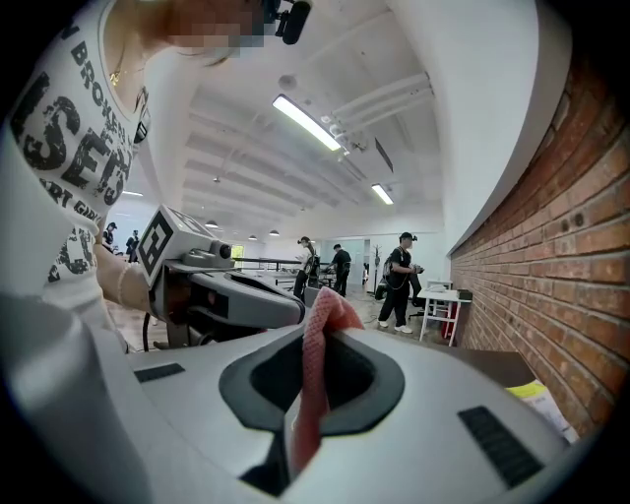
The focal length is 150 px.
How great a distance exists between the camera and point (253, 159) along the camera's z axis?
10.161ft

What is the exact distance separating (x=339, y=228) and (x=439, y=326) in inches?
171.74

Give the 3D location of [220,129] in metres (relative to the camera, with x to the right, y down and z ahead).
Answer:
(-1.698, -2.130, 1.928)

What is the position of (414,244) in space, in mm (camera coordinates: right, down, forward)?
(3052, -154, 4148)

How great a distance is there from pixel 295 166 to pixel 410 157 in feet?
8.421

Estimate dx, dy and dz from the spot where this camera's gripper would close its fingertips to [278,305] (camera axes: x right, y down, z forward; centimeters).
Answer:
(-2.4, -0.9, 0.5)

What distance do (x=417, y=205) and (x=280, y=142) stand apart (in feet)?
14.102

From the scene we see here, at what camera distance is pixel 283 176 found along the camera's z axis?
147.24 inches

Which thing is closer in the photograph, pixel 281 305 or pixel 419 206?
pixel 281 305

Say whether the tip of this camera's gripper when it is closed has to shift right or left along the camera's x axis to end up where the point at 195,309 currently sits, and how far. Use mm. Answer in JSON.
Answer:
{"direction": "left", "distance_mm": 103}

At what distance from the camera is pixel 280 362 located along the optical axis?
0.203 feet

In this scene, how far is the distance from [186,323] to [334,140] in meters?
2.491

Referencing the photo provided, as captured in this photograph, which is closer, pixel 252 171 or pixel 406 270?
pixel 406 270

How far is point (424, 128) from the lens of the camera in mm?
1646

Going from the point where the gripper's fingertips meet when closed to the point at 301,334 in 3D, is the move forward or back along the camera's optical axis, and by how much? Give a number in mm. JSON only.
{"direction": "back", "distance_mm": 22}

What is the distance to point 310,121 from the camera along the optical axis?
1588 mm

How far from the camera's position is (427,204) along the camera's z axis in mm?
3885

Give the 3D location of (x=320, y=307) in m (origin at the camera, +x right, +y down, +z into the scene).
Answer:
(0.002, 0.036, 0.088)

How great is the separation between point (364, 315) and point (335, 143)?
3.305 m

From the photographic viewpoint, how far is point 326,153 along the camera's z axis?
111.51 inches

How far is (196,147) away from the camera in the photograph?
7.174ft

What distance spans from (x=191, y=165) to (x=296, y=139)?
267.5 centimetres

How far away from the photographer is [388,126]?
5.975ft

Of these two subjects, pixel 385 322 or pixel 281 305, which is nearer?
pixel 281 305

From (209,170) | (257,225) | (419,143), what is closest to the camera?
(419,143)

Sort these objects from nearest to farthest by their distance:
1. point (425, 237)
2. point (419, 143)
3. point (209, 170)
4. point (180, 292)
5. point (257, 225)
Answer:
1. point (180, 292)
2. point (419, 143)
3. point (209, 170)
4. point (425, 237)
5. point (257, 225)

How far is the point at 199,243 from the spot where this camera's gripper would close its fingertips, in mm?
138
